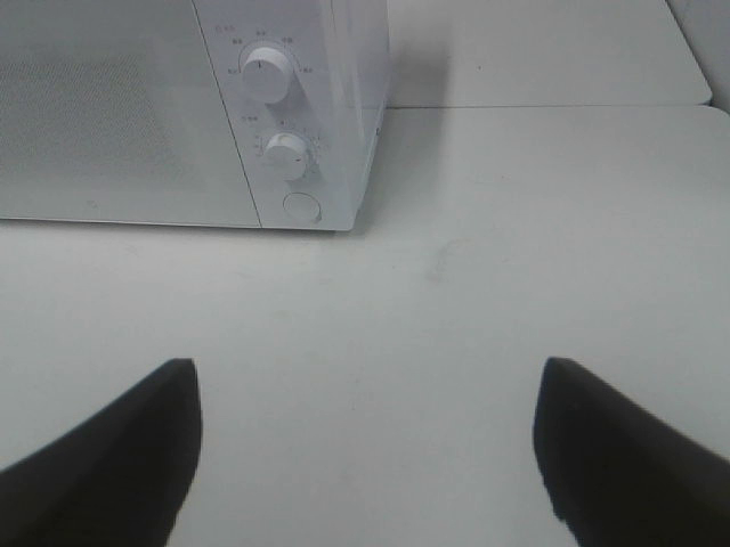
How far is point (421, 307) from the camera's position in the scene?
491mm

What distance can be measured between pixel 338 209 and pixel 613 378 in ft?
0.880

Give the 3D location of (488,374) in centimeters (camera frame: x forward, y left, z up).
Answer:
(43.8, -9.4, -9.4)

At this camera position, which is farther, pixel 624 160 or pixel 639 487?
pixel 624 160

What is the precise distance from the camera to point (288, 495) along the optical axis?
0.389 m

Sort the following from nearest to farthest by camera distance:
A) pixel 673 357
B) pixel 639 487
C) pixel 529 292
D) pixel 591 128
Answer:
1. pixel 639 487
2. pixel 673 357
3. pixel 529 292
4. pixel 591 128

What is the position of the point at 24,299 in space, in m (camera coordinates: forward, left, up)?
(0.547, 0.324, -0.044)

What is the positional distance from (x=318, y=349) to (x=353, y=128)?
0.199 meters

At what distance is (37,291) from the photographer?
1.813 feet

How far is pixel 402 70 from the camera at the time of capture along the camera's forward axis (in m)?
0.788

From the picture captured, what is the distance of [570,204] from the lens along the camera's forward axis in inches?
22.26

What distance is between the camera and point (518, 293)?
491mm

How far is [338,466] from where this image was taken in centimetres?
39.9

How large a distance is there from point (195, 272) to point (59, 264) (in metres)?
0.145

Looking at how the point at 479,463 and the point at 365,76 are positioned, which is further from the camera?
the point at 365,76

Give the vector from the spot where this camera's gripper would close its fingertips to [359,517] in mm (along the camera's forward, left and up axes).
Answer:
(253, 4, -142)

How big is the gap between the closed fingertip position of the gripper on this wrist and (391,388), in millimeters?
326

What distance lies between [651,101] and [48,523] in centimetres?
74.7

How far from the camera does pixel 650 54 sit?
29.54 inches

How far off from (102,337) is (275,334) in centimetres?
15.5

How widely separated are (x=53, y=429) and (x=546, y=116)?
591 millimetres

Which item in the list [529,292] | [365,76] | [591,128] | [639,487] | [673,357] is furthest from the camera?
[591,128]

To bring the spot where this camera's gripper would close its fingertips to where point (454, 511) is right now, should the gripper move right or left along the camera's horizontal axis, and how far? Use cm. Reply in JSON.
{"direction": "right", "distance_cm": 5.7}

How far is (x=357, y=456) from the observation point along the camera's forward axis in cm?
40.3

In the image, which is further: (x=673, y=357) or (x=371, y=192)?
(x=371, y=192)

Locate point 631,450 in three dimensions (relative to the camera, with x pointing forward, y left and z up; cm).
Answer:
(8.4, -3.9, -2.9)

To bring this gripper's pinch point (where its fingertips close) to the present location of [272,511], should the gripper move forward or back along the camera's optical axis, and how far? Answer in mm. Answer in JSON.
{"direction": "forward", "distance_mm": 263}
